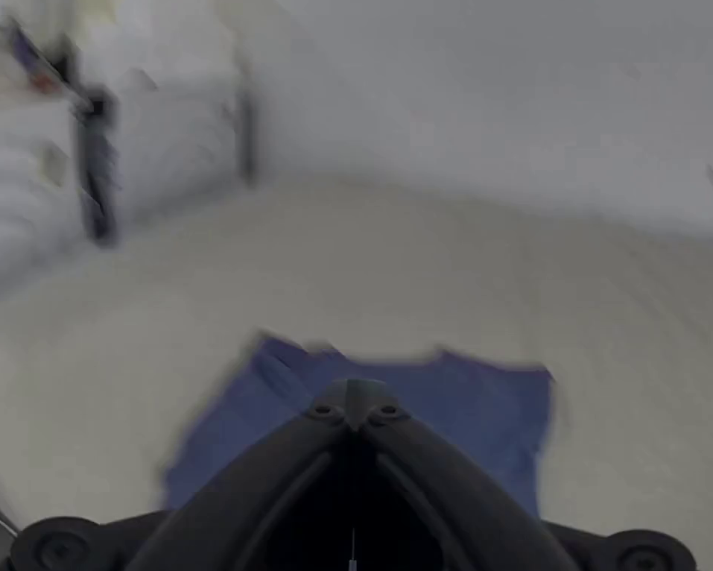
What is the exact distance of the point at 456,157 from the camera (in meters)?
1.242

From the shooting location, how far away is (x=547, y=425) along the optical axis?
17.58 inches

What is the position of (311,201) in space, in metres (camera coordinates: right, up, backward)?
(-0.122, 0.222, -1.109)

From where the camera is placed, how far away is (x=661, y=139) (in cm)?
97.5

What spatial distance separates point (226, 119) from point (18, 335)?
3.213ft

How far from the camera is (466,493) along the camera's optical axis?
0.228 feet

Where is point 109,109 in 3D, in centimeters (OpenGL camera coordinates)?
(-59.7, 39.3, -83.4)

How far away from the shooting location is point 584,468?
389 millimetres

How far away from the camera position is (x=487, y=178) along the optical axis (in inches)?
48.53

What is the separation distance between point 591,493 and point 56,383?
631 millimetres

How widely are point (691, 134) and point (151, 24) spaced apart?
5.210 feet

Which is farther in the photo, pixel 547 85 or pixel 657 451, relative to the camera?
pixel 547 85

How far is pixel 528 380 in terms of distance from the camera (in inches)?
20.04

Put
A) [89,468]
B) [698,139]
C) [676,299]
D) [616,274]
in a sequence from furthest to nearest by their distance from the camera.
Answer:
[698,139] → [616,274] → [676,299] → [89,468]

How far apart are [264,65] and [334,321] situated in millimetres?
1143

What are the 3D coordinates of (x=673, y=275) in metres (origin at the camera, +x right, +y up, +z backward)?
(0.684, -0.009, -0.755)

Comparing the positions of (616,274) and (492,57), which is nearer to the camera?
(616,274)

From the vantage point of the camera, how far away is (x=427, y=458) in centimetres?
8.0

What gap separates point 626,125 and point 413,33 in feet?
2.330

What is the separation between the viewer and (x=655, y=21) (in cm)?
82.9

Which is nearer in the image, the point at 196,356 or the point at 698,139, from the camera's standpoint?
the point at 196,356

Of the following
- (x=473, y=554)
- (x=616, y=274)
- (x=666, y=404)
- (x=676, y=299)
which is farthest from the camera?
(x=616, y=274)

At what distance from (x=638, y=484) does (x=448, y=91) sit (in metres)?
1.137
